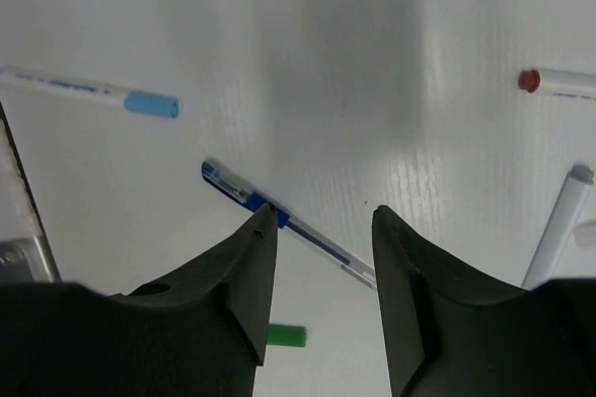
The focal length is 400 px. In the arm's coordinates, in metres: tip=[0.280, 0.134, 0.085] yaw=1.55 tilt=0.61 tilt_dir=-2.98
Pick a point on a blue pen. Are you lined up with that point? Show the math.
Blue pen: pixel (228, 183)
Spot straight below the gripper: (346, 152)
Gap right in the picture ≈ -0.076 m
Gap up in the picture ≈ -0.022 m
Picture right, in the arm's axes = (cos(yaw), sin(yaw)) = (cos(1.55), sin(1.55)) = (0.021, 1.000)
Picture up, in the arm's axes = (-sin(yaw), cos(yaw)) = (-1.000, 0.021)
Move = gap right × picture right + gap up × picture up = -0.076 × (0.021, 1.000) + (-0.022) × (-1.000, 0.021) = (0.020, -0.076) m
Target = tip + move = (0.280, 0.134) + (0.020, -0.076) = (0.300, 0.058) m
Distance to move = √(0.020² + (-0.076)²) = 0.079 m
Lined up (within 0.02 m)? 0.079 ≥ 0.02, so no
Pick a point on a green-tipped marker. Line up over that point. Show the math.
Green-tipped marker: pixel (282, 335)
Spot straight below the gripper: (346, 152)
Gap right in the picture ≈ -0.044 m
Gap up in the picture ≈ -0.135 m
Picture right, in the arm's axes = (cos(yaw), sin(yaw)) = (cos(1.55), sin(1.55)) = (0.021, 1.000)
Picture up, in the arm's axes = (-sin(yaw), cos(yaw)) = (-1.000, 0.021)
Move = gap right × picture right + gap up × picture up = -0.044 × (0.021, 1.000) + (-0.135) × (-1.000, 0.021) = (0.134, -0.047) m
Target = tip + move = (0.280, 0.134) + (0.134, -0.047) = (0.414, 0.087) m
Distance to move = √(0.134² + (-0.047)²) = 0.142 m
Lined up already (within 0.02 m)? 0.142 ≥ 0.02, so no
